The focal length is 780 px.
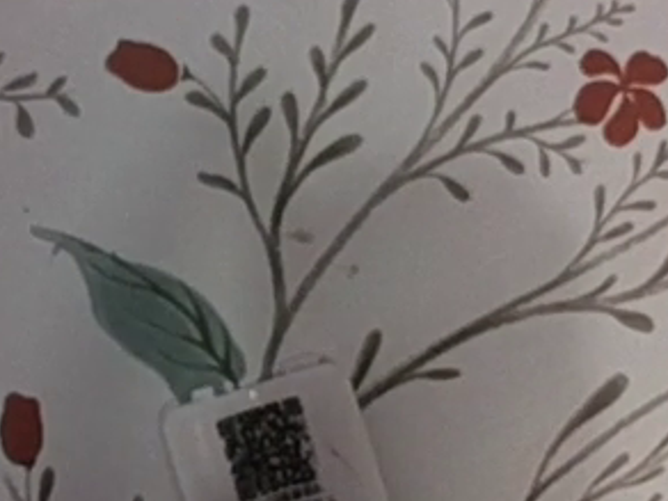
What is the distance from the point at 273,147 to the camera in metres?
0.10

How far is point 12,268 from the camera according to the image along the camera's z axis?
0.307ft

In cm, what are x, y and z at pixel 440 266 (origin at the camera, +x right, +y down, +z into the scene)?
(1.3, 0.2, 9.6)

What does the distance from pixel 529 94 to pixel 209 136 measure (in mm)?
41

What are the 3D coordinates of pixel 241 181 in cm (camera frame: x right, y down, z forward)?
(-1.1, -0.8, 9.5)

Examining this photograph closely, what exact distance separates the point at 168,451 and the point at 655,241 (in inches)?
2.72

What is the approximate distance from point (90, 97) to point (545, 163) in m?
0.06

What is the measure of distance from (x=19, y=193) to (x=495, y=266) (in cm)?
6.1

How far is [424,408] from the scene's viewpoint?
0.10 meters

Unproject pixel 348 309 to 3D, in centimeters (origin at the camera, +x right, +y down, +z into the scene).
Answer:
(0.2, 0.7, 9.6)

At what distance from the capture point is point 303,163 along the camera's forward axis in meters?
0.10

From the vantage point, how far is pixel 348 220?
9.6cm

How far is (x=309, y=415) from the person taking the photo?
0.313ft

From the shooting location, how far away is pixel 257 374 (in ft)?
0.31

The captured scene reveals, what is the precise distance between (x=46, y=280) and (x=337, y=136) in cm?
4.1

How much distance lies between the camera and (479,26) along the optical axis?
0.10 meters

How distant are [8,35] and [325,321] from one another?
56 mm

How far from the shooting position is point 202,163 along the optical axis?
3.74 inches
